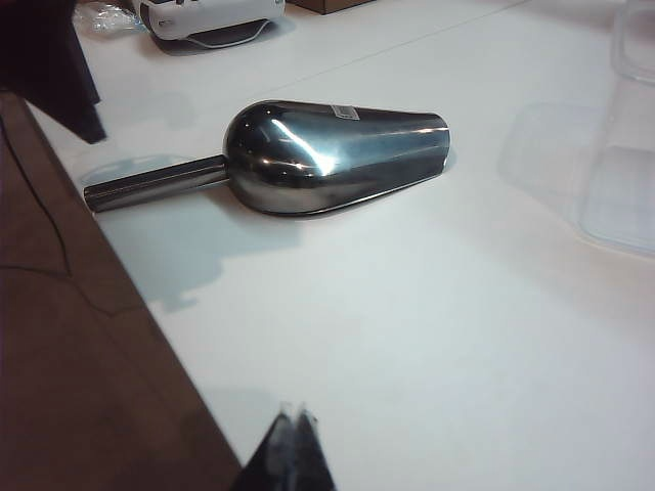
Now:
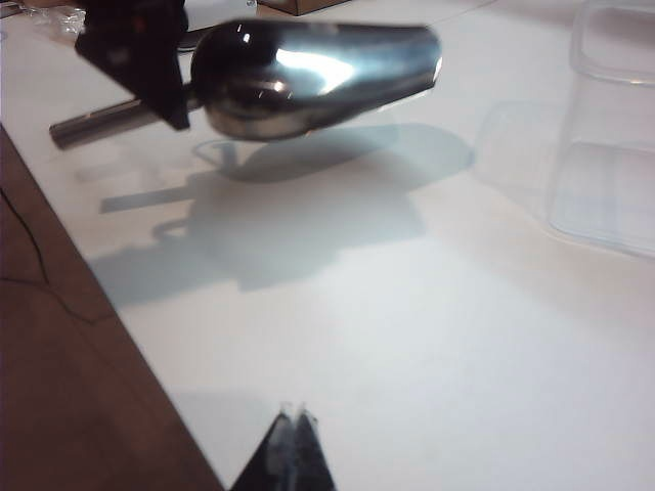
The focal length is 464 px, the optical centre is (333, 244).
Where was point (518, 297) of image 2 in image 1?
[547, 304]
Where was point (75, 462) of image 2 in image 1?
[89, 453]
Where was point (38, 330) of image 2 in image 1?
[59, 321]
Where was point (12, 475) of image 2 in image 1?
[28, 463]
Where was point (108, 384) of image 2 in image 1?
[125, 376]
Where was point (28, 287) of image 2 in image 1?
[50, 278]
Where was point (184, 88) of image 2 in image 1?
moved
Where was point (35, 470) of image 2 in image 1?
[50, 459]
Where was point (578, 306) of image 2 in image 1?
[612, 316]
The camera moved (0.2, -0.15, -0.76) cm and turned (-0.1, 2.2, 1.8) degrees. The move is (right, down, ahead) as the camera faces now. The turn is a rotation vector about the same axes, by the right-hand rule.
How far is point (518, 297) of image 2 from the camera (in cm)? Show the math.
Match in image 1: (547, 304)
Lens distortion: small
With the camera's turn undone = (547, 304) rotated by (0.1, -2.2, -1.8) degrees = (527, 296)
Parallax in x = 527 − 518 = 9 px, too small to triangulate
Estimated depth ≈ 25.5 cm
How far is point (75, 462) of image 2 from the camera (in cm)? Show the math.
Match in image 1: (89, 453)
Lens distortion: small
With the camera's turn undone = (89, 453) rotated by (0.1, -2.2, -1.8) degrees = (73, 464)
Parallax in x = 73 − 75 = -2 px, too small to triangulate
Estimated depth ≈ 86.2 cm
